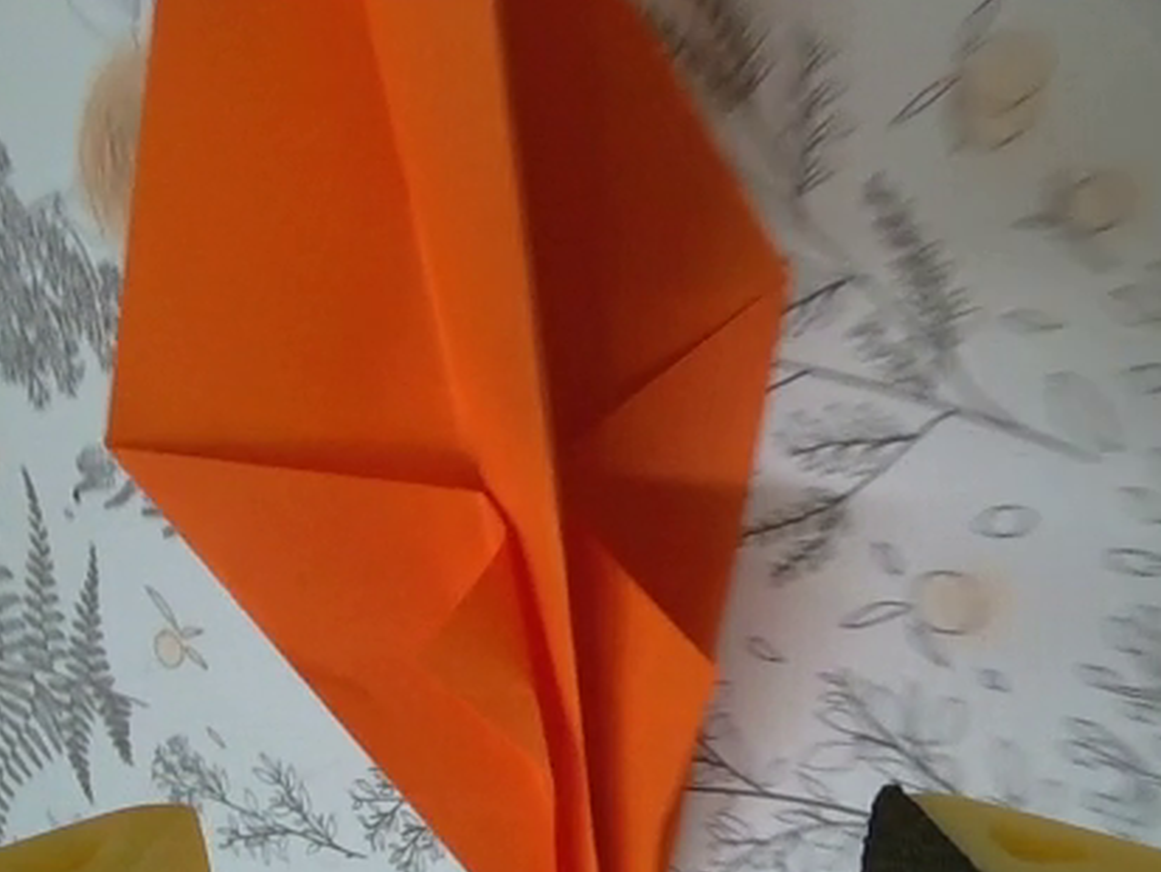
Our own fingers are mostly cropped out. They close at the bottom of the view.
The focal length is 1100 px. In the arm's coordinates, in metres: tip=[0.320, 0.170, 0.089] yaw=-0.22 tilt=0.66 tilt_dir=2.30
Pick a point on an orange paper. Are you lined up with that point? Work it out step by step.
Orange paper: at (456, 282)
Where the gripper would land if it went straight down: (826, 637)
Offset right in the image ≈ -0.047 m
Offset up in the image ≈ 0.053 m
Image right, in the arm's axes = (cos(yaw), sin(yaw)) = (cos(-0.22), sin(-0.22)) = (0.976, -0.218)
Image up, in the arm's axes = (-sin(yaw), cos(yaw)) = (0.218, 0.976)
Move = offset right · image right + offset up · image up = -0.047 · (0.976, -0.218) + 0.053 · (0.218, 0.976) = (-0.034, 0.062) m
New position = tip + move = (0.320, 0.170) + (-0.034, 0.062) = (0.286, 0.232) m
Distance to move = √((-0.034)² + 0.062²) = 0.071 m
Lined up (within 0.02 m)? 0.071 ≥ 0.02, so no
